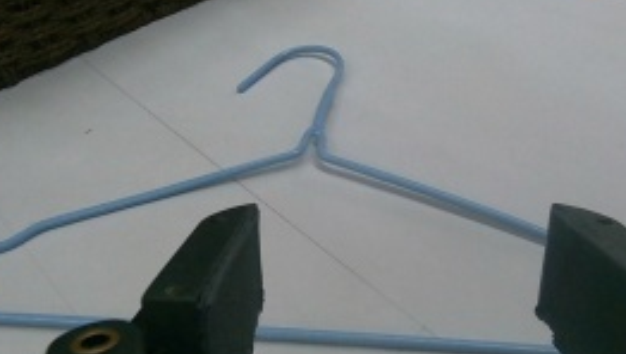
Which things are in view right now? I can see a blue hanger, a white surface, a brown woven object and my dark gripper fingers.
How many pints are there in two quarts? There are four pints in two quarts.
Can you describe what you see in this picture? A light blue wire clothes hanger lies on a white surface between my two dark gripper fingers, with a brown woven object in the top left corner.
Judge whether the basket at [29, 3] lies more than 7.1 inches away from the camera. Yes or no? Yes.
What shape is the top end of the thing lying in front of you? It is curved into an open hook.
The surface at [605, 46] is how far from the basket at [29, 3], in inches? 13.7
